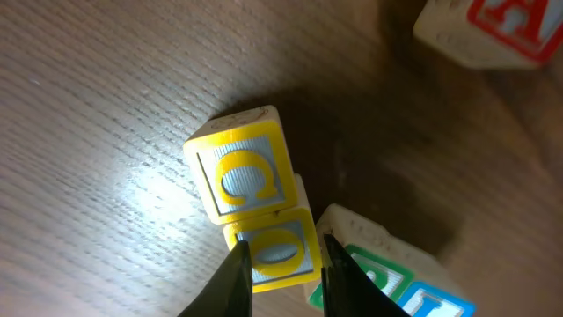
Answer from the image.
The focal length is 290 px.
> Fingers closer to the cube seen at (491, 33) or the block seen at (235, 150)?
The block
